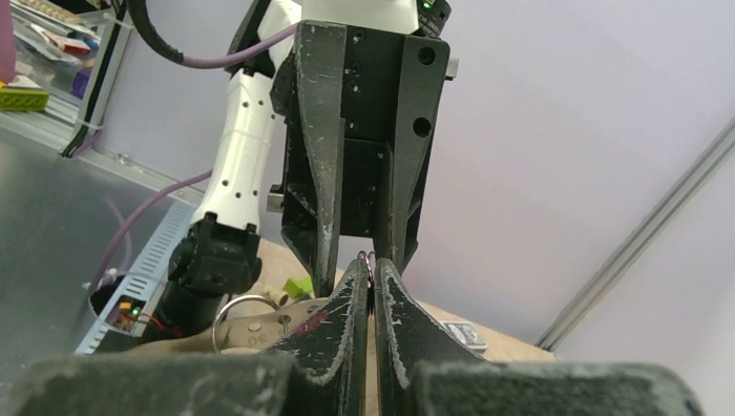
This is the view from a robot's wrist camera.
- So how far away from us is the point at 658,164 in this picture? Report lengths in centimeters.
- 85.7 cm.
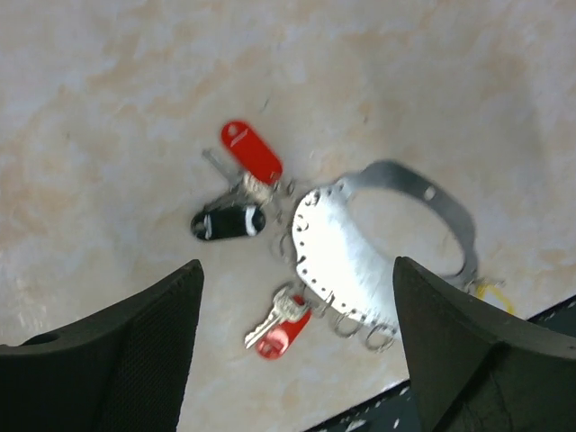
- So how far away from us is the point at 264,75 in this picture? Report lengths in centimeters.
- 25.8 cm.
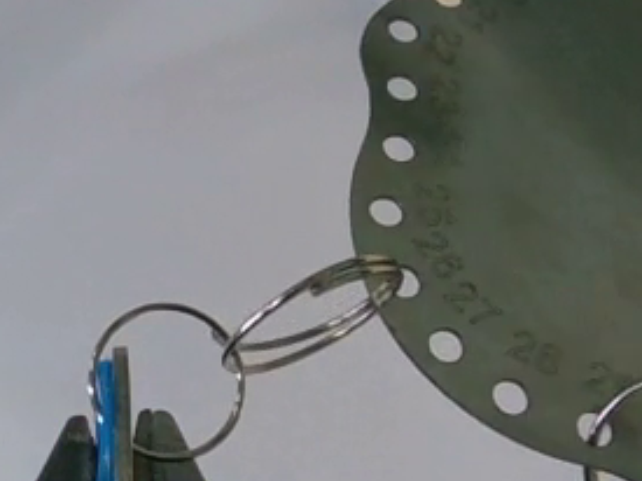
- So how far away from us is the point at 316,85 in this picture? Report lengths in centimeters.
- 85.1 cm.
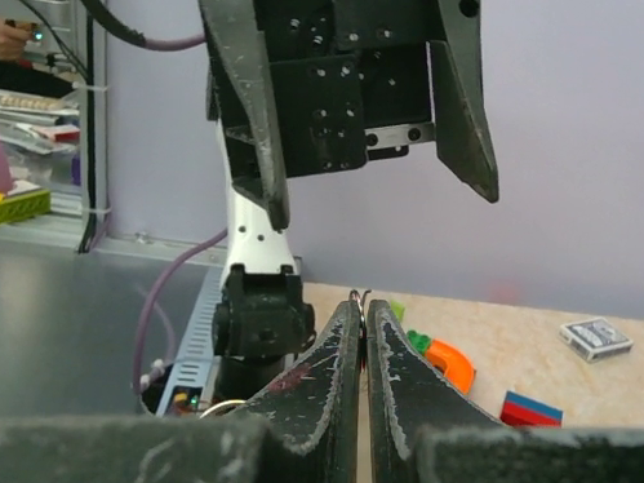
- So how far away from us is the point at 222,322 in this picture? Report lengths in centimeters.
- 51.6 cm.
